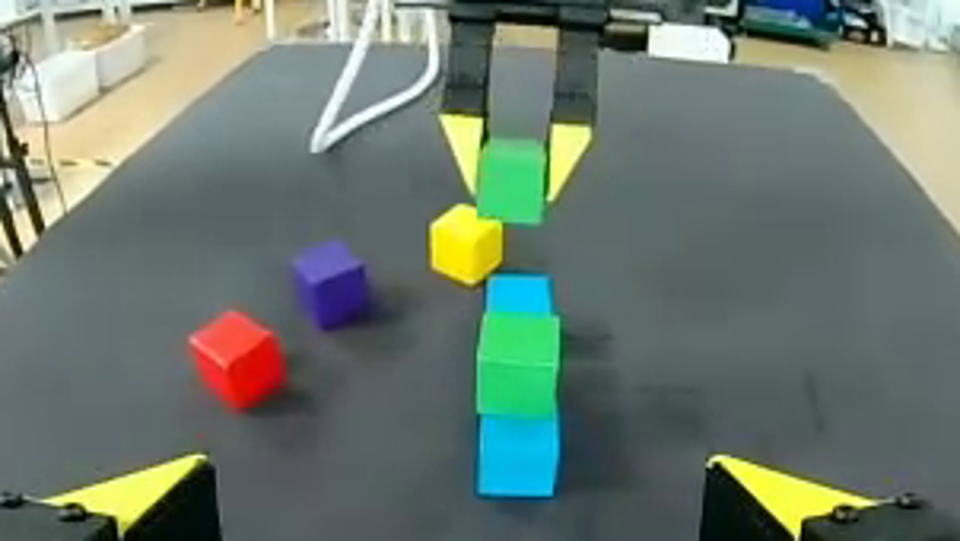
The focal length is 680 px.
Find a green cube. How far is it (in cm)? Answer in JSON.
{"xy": [516, 342], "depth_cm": 25.0}
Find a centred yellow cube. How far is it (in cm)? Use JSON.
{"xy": [459, 237], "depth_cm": 37.1}
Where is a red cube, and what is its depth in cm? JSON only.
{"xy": [233, 351], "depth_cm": 28.3}
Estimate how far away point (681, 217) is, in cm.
44.3
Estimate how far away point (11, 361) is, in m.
0.304
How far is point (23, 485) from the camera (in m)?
0.237
